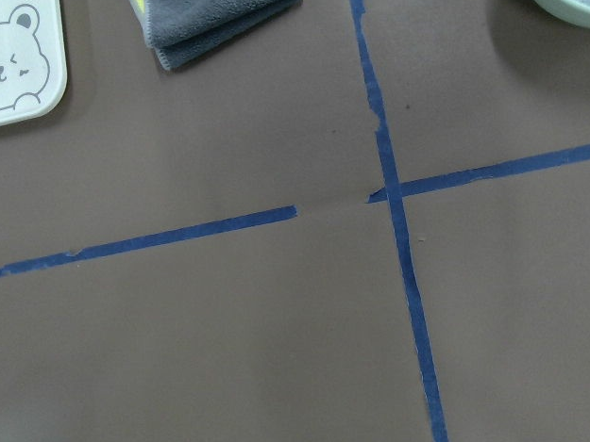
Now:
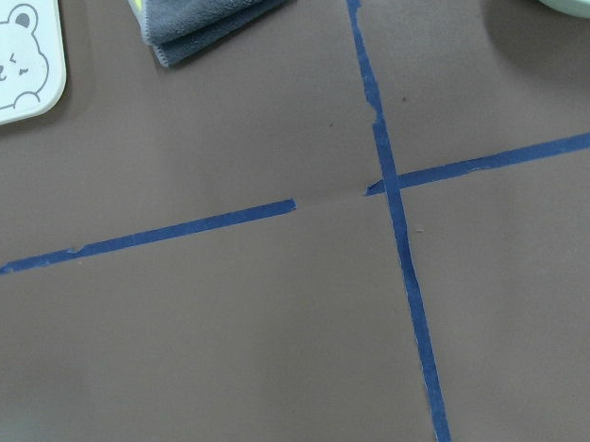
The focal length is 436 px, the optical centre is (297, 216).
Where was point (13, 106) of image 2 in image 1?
[13, 107]
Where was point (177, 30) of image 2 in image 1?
[179, 34]
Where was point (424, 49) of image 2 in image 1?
[428, 57]
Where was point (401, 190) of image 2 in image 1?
[403, 199]
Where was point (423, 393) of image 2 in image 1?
[423, 403]
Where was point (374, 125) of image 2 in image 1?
[377, 133]
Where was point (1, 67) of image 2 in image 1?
[1, 67]
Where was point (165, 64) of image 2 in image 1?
[167, 68]
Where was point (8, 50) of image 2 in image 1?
[8, 50]
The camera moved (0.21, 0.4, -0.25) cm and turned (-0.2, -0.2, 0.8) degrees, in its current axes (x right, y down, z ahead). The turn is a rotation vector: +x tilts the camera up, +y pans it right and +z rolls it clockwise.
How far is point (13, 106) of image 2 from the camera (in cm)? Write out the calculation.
Same point in image 1: (13, 107)
Lens distortion: small
Corrected for the turn = (13, 107) rotated by (0.2, 0.2, -0.8) degrees = (13, 110)
Shift in y = 110 − 106 = 4 px, too small to triangulate
Depth by eye ≈ 38.2 cm
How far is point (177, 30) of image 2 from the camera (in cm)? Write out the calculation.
Same point in image 1: (179, 34)
Lens distortion: small
Corrected for the turn = (179, 34) rotated by (0.2, 0.2, -0.8) degrees = (178, 34)
Shift in y = 34 − 30 = 4 px, too small to triangulate
Depth by eye ≈ 32.8 cm
